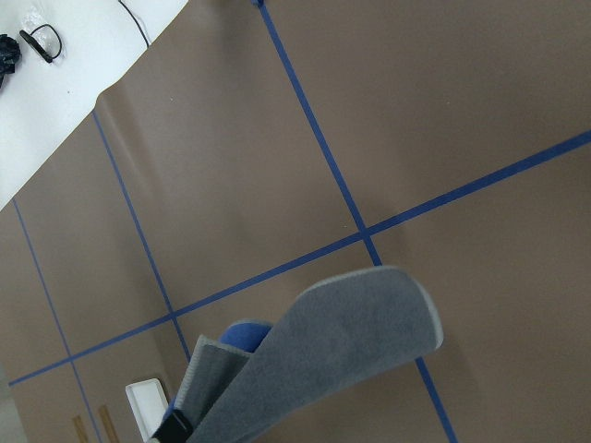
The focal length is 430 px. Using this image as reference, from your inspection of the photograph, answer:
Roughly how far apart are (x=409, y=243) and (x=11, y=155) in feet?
3.855

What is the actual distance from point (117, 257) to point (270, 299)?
0.357 meters

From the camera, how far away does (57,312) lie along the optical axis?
0.967m

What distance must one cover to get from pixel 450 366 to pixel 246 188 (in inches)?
13.58

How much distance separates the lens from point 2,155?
121.6 centimetres

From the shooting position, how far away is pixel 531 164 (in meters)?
0.405

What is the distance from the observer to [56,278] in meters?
0.945

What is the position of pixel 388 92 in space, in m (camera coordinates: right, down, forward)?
(0.101, -0.140, 0.470)

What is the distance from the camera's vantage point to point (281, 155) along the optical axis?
56.2 cm

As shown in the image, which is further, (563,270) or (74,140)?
(74,140)

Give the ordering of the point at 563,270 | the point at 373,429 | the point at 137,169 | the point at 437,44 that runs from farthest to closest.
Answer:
the point at 137,169
the point at 373,429
the point at 437,44
the point at 563,270

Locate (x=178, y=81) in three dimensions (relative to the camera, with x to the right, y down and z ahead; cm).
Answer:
(-17.8, -20.9, 64.5)

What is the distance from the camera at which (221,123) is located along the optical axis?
24.07 inches

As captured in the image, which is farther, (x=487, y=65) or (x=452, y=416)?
(x=452, y=416)

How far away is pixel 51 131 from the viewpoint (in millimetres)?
1050

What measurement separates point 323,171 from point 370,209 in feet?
0.254

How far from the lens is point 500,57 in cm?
40.6

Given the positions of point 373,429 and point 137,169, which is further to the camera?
point 137,169

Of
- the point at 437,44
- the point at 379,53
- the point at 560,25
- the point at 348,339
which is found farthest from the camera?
the point at 379,53

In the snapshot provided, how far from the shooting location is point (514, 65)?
40.0cm

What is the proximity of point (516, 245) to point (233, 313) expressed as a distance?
1.345 feet

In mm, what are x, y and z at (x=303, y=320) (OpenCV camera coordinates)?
(4, 60, 253)

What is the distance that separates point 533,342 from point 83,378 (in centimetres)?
91.1
